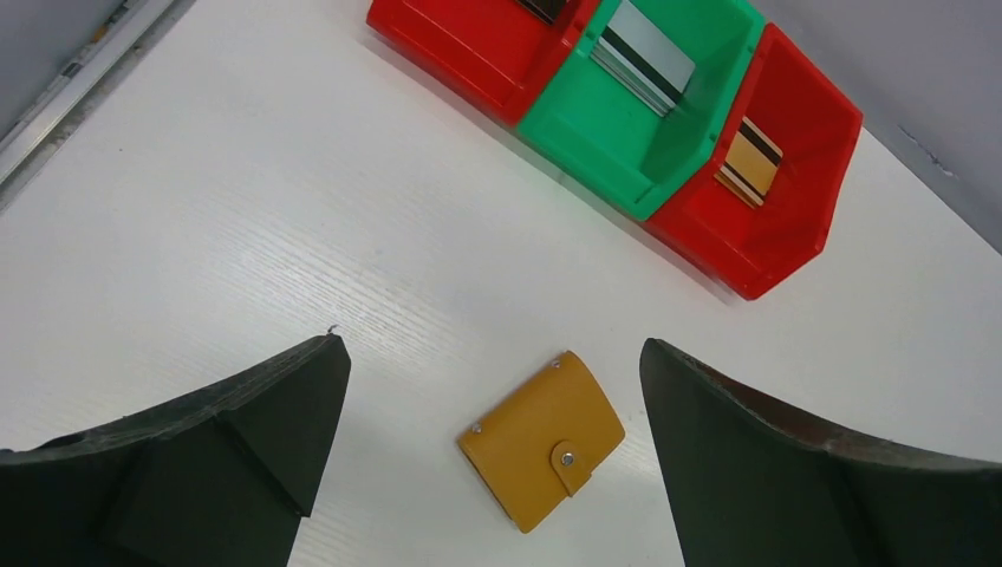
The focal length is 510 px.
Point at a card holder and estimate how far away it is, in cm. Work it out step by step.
Pixel: (537, 445)
Edges: (489, 487), (604, 395)
Size in pixels = sqrt((604 - 489)^2 + (487 - 395)^2) = 147 px
True size: about 10.4 cm
Depth = focal length * true size / size in pixels = 510 * 10.4 / 147 = 36.1 cm
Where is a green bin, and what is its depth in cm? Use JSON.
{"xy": [658, 160], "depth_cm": 40.2}
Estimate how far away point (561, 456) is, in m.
0.35
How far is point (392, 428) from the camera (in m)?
0.33
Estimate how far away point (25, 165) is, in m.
0.28
